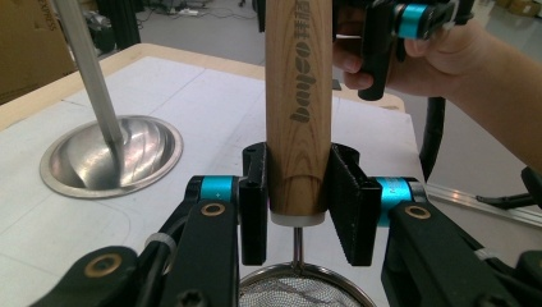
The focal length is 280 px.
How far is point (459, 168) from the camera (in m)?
1.393
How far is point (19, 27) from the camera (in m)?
1.403
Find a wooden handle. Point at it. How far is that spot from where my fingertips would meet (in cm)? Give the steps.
Where the fingertips would meet: pixel (294, 172), depth ≈ 11.4 cm
Wooden handle: pixel (298, 18), depth ≈ 8.6 cm
Ahead = object depth − fingertip depth = 8.6 − 11.4 = -2.8 cm
Right of the fingertips ≈ -0.1 cm
Down from the fingertips ≈ -5.0 cm
Straight-line distance = √(ahead² + right² + down²) = √((-2.8)² + (-0.1)² + (-5.0)²) = 5.7 cm
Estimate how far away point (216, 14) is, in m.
3.169
